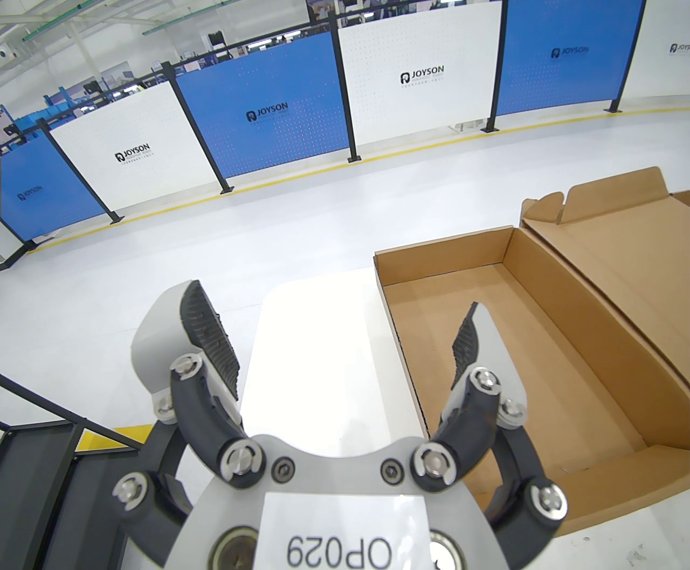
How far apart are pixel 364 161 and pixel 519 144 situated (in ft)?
4.70

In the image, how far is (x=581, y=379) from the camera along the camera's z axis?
10.48 inches

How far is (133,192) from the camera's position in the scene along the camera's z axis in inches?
108.21

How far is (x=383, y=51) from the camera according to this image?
2080 millimetres

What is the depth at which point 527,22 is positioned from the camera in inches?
74.73

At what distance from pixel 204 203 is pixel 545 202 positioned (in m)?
3.00

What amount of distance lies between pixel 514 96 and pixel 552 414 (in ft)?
10.62

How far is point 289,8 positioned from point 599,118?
366.1 cm

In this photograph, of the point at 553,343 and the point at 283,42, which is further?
the point at 283,42

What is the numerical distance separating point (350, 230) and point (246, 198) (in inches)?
52.07

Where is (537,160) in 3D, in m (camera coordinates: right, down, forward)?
(1.675, -1.053, 1.999)

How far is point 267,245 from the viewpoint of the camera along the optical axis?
1.90 meters

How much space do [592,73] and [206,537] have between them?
3.92 meters

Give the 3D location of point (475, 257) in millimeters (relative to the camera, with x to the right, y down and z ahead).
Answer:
(228, -51, 407)

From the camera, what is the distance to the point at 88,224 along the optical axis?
288.6cm

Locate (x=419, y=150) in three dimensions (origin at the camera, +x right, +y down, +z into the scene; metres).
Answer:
(0.887, -1.414, 2.572)

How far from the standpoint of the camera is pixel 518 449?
73mm

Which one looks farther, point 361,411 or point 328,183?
point 328,183

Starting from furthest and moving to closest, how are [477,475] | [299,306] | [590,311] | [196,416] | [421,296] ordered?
[299,306] → [421,296] → [590,311] → [477,475] → [196,416]

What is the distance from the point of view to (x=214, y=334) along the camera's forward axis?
10.5cm

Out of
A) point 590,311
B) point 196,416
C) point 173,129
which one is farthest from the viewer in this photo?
point 173,129

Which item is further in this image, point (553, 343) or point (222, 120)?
point (222, 120)

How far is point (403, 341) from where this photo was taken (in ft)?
1.12
